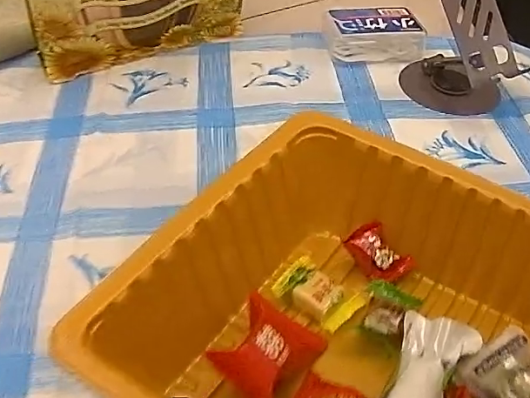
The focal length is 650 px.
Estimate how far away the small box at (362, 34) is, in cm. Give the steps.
Actual size ≈ 8.9 cm
Edges: (325, 34), (426, 34)
Size in the image = 426 - 325 = 101 px
Distance = focal length × actual size / size in the image = 650 × 8.9 / 101 = 57.3 cm
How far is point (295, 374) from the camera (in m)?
0.330
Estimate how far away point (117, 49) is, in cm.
52.6
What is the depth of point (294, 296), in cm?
35.7
